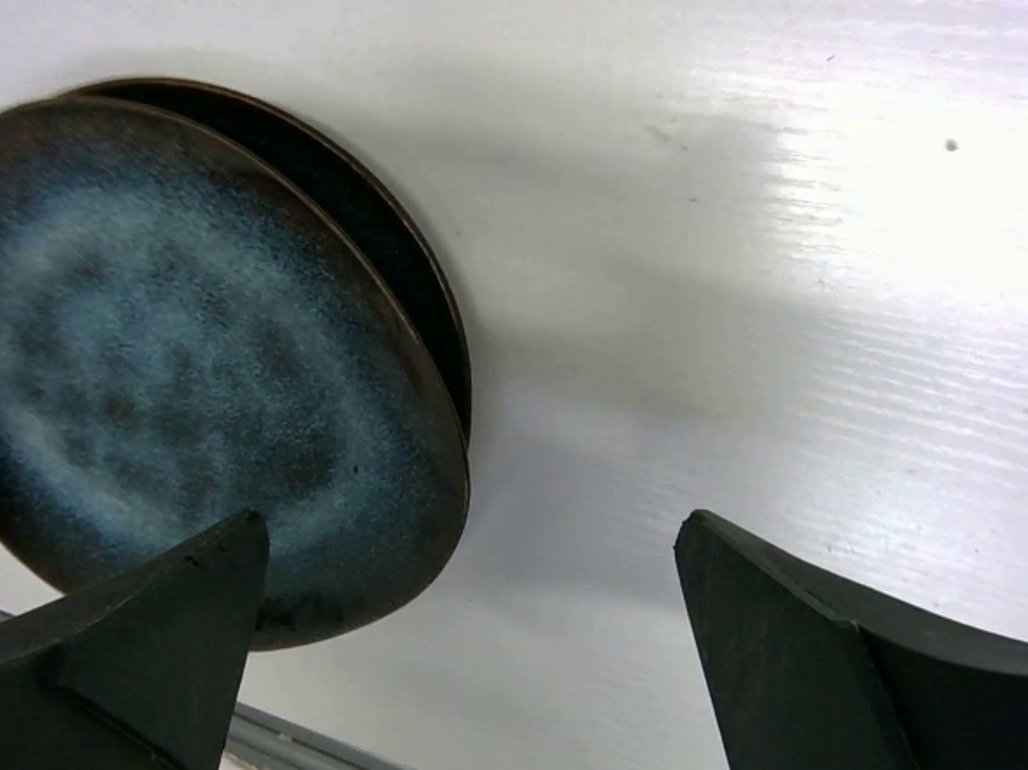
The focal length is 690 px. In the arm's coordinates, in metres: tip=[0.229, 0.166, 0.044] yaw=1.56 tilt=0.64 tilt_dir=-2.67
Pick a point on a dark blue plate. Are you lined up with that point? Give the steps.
Dark blue plate: at (160, 351)
Where the gripper would land if lowered vertically: (537, 444)
Gap right in the picture ~ -0.112 m
Gap up in the picture ~ 0.026 m
Picture right, in the arm's axes = (cos(yaw), sin(yaw)) = (cos(1.56), sin(1.56)) = (0.011, 1.000)
Picture up, in the arm's axes = (-sin(yaw), cos(yaw)) = (-1.000, 0.011)
Move = gap right * picture right + gap up * picture up = -0.112 * (0.011, 1.000) + 0.026 * (-1.000, 0.011) = (-0.027, -0.112) m
Goal = tip + move = (0.229, 0.166) + (-0.027, -0.112) = (0.202, 0.054) m
Length of the move = sqrt((-0.027)**2 + (-0.112)**2) = 0.115 m
Lined up (within 0.02 m)? 0.115 >= 0.02, so no
